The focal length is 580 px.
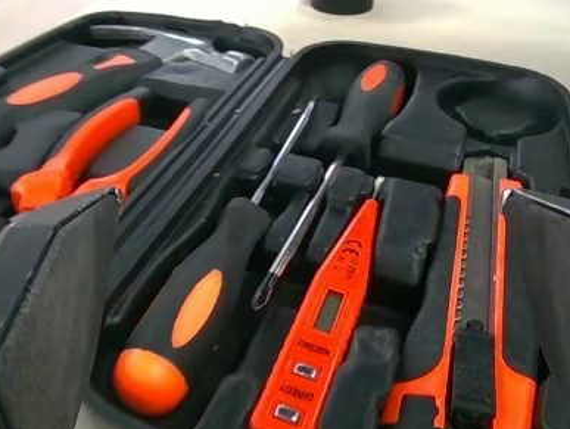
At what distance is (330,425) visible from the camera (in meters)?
0.152

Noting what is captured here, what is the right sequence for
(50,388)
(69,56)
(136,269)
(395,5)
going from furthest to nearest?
(395,5) → (69,56) → (136,269) → (50,388)

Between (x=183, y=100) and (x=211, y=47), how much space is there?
0.196 feet

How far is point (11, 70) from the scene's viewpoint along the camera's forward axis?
1.013 feet

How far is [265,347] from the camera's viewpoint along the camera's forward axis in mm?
181

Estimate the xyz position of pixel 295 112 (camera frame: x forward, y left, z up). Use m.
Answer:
(0.288, -0.005, 0.051)

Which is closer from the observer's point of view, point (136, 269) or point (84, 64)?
point (136, 269)

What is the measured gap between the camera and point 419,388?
6.28 inches

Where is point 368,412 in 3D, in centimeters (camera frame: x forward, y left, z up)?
(15.3, -2.1, -5.1)

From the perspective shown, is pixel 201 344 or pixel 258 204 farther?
pixel 258 204

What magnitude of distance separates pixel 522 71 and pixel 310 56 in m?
0.108

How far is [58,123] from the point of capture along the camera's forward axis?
0.263 meters

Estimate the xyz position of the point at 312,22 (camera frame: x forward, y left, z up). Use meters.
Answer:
(0.422, -0.020, 0.142)

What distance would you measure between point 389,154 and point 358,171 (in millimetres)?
28

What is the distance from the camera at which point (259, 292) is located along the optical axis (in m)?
0.195

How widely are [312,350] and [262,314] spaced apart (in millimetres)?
29

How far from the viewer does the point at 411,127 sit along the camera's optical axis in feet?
0.859

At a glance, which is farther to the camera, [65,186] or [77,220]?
[65,186]

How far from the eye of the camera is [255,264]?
0.207 metres

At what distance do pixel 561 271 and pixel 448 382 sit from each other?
8.3 cm

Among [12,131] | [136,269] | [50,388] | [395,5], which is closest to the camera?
[50,388]

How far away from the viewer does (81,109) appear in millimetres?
280

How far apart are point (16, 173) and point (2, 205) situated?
0.57 inches
